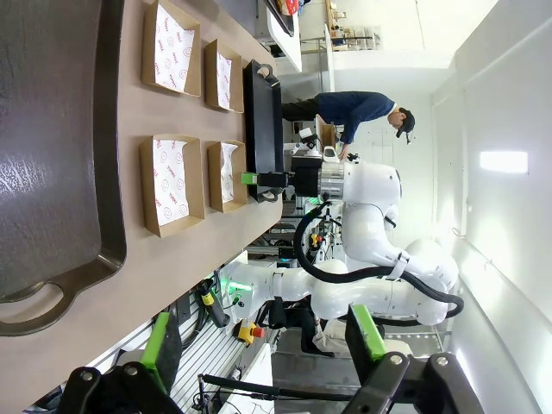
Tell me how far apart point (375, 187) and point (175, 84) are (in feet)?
1.41

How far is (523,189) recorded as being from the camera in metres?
1.98

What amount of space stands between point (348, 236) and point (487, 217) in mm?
2979

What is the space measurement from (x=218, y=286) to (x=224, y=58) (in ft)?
2.13

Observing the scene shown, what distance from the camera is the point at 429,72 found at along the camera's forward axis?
3.60m

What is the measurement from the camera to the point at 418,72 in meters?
3.66

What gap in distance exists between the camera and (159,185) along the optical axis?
0.46 metres

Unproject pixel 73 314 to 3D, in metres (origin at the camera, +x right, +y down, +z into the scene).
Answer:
(-0.224, 0.115, 0.295)

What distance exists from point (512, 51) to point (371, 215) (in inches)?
101.92

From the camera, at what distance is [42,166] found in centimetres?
25.6

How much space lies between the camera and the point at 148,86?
427 mm

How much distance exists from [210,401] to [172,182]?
2.221 feet

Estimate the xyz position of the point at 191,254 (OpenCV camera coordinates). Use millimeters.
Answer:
(-147, 77, 562)

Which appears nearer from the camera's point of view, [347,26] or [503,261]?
[503,261]

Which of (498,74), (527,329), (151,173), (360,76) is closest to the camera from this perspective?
(151,173)

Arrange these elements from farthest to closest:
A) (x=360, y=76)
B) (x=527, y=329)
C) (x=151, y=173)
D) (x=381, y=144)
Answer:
(x=381, y=144) > (x=360, y=76) > (x=527, y=329) > (x=151, y=173)

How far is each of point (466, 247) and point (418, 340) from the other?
1577 mm

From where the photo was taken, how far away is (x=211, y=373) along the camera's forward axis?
2.950ft

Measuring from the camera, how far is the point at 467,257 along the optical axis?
326.0cm

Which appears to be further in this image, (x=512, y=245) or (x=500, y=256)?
(x=500, y=256)

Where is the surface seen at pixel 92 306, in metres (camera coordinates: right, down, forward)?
(-0.215, 0.113, 0.325)

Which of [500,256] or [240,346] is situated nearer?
[240,346]

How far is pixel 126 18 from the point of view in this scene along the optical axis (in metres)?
0.36
